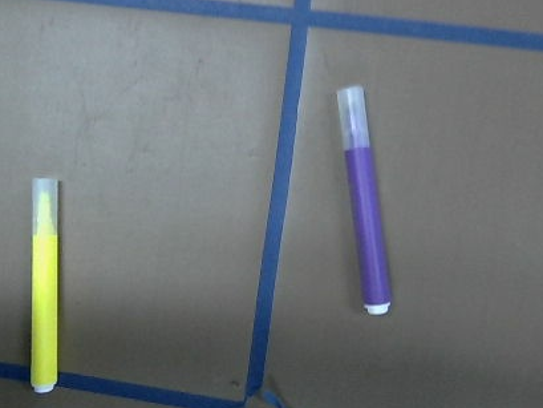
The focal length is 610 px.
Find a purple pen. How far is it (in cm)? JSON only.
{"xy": [365, 202], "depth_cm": 36.1}
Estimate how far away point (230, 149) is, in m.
0.376
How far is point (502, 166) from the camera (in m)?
0.362
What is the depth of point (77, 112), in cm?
38.4
